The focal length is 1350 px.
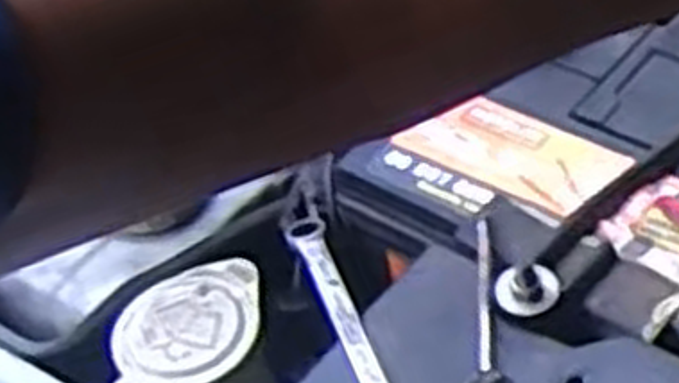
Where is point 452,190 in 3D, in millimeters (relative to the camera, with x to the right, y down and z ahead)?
(49, 0, 587)

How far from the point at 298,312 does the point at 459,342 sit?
0.15 m

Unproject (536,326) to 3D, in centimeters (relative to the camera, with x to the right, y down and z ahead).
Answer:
(7.6, 5.3, 52.1)

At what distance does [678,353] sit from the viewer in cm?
50.8

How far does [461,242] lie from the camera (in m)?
0.56

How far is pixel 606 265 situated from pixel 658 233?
0.03 m

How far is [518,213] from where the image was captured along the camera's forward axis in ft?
1.86

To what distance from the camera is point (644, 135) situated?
59.6cm

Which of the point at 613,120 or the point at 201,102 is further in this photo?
the point at 613,120

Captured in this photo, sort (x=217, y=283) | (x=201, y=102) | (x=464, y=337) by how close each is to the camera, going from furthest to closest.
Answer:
1. (x=217, y=283)
2. (x=464, y=337)
3. (x=201, y=102)

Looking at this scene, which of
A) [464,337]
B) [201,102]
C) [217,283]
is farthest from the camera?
[217,283]

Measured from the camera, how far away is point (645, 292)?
0.53 m

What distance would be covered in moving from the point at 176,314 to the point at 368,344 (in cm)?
8.7

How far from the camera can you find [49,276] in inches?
25.17

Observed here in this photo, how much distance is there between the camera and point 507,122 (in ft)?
1.99

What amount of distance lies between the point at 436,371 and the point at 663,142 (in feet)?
0.51

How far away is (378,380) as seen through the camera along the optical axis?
20.12 inches

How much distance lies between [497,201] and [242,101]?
297 mm

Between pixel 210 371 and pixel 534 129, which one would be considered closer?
pixel 210 371

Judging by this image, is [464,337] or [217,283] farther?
[217,283]

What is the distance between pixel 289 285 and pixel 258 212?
0.124ft

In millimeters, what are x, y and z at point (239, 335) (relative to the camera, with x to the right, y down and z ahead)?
(-40, 58, 552)

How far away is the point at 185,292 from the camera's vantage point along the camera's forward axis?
568mm
